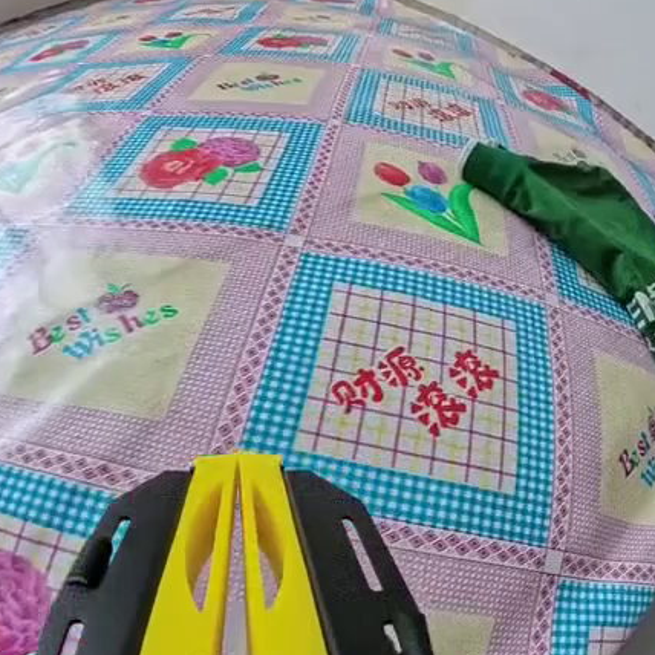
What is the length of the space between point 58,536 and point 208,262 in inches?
10.60

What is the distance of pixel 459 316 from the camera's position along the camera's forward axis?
0.403 meters

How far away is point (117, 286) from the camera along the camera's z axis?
1.197 feet

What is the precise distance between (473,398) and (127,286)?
1.027ft

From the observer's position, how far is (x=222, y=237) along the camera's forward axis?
419mm

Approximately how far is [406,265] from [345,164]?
177 millimetres

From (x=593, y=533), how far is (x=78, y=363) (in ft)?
1.484

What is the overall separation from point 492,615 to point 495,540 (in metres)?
0.055

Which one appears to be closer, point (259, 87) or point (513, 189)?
point (513, 189)

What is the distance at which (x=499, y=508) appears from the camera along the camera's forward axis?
0.297 m

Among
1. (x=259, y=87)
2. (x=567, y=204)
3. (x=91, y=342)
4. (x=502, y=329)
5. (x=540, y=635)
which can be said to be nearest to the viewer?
(x=540, y=635)

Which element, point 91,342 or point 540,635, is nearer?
point 540,635

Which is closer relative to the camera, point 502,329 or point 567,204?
point 502,329

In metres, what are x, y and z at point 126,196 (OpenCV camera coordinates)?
(-0.214, -0.158, 0.451)

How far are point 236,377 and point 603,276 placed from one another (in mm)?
445

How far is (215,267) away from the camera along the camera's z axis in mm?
393

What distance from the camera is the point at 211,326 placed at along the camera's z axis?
1.146ft

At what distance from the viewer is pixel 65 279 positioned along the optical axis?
365 mm

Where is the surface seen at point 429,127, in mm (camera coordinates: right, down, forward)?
(159, -307, 639)

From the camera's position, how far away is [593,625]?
25.7 cm

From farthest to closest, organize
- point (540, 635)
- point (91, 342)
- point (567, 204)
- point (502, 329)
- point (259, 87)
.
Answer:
point (259, 87) → point (567, 204) → point (502, 329) → point (91, 342) → point (540, 635)

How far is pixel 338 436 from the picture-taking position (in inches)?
12.06

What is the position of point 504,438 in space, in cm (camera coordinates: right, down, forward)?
(14.6, 8.1, 33.3)
